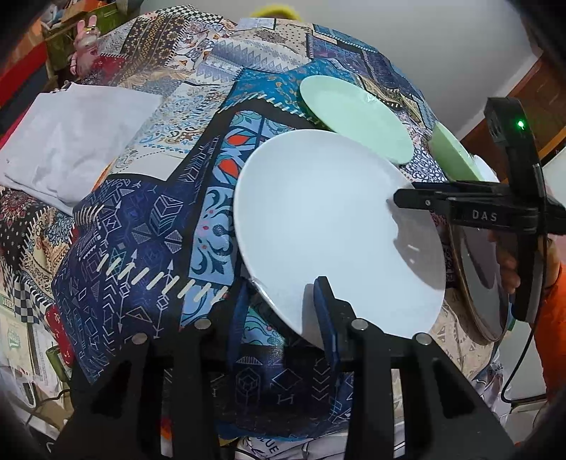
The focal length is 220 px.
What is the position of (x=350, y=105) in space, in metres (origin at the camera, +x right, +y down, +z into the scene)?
(0.098, -0.181, 0.273)

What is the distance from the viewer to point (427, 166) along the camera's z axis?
25.7 centimetres

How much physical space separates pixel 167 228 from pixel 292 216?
82 mm

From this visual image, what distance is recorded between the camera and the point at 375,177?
0.643ft

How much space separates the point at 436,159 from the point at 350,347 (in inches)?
13.31

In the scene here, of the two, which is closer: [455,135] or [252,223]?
[252,223]

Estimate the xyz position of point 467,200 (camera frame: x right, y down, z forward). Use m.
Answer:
(0.130, -0.020, 0.111)

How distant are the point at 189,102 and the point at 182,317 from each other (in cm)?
30.1

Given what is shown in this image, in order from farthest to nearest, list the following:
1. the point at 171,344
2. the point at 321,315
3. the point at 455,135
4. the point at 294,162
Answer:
the point at 455,135 > the point at 294,162 > the point at 321,315 > the point at 171,344

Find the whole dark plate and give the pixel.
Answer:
(485, 280)

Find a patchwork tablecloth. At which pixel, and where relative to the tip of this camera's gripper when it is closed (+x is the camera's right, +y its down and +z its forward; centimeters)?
(149,226), offset (-8.5, -3.6, -1.1)

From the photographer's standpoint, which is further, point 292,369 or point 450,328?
point 450,328

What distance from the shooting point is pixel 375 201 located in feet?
0.61

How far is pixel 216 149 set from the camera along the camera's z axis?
160 mm

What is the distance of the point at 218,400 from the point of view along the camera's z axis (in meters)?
0.09

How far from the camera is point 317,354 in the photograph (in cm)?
11.1

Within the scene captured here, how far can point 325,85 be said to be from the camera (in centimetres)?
27.0

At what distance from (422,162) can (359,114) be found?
0.12m

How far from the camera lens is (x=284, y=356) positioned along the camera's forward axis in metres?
0.11
